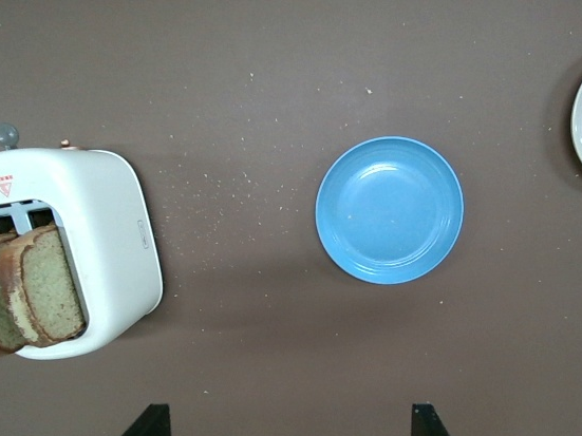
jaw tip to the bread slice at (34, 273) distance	0.32 m
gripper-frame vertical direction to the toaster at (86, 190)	Up
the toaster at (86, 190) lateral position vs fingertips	Left by 0.23 m
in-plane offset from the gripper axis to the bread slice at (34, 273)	Left by 0.25 m, up by 0.03 m
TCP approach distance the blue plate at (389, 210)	0.41 m
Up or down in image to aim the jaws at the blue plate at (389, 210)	Up
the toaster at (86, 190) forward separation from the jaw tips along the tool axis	0.27 m
